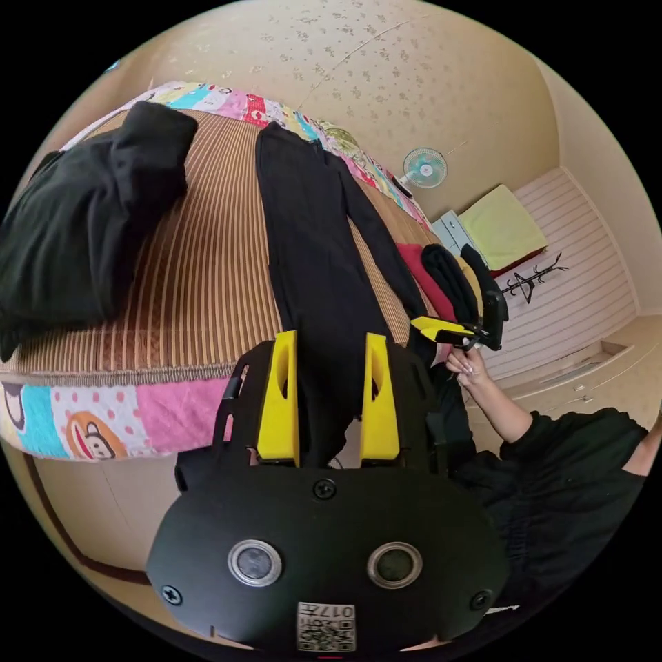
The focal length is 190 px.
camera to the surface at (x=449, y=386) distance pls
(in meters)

0.66

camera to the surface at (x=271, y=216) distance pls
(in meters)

0.33

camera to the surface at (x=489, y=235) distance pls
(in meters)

1.81

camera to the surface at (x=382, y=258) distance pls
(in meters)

0.52

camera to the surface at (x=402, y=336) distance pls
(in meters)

0.47

